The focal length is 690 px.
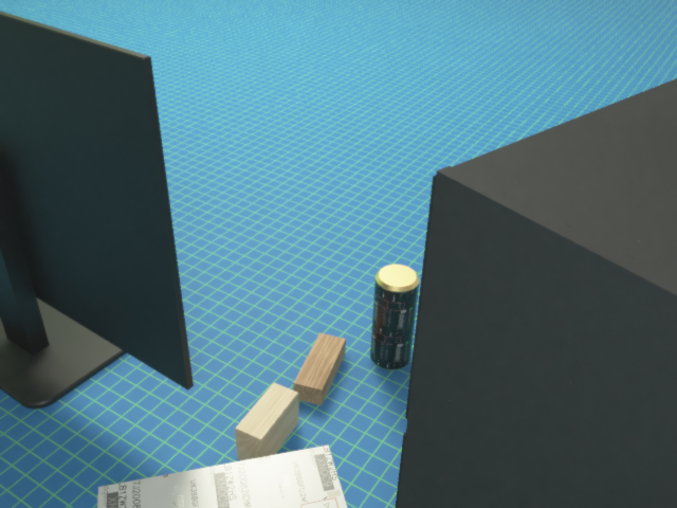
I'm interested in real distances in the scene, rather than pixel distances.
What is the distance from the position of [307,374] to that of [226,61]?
4.032 feet

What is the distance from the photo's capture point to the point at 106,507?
669 millimetres

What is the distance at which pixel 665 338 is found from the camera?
219 mm

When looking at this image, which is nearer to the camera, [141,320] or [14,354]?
[141,320]

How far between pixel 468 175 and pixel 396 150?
45.69 inches

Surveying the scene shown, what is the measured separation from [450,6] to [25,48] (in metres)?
1.980

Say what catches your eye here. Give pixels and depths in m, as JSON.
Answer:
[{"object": "block", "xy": [319, 368], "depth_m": 0.845}, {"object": "can", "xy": [394, 316], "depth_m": 0.830}]

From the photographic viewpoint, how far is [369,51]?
1.945 metres

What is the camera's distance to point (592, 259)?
23.1 cm

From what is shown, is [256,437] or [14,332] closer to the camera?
[256,437]

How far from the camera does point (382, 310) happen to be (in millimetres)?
832

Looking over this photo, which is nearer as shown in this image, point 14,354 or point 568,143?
point 568,143

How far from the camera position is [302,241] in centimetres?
112.7

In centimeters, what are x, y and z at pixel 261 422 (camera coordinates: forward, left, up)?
(74.1, 8.2, -18.1)

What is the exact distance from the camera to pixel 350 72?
5.898 feet

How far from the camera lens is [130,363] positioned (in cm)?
88.3

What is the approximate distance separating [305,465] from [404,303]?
222 millimetres

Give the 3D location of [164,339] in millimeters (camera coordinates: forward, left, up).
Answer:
(709, 179, -88)
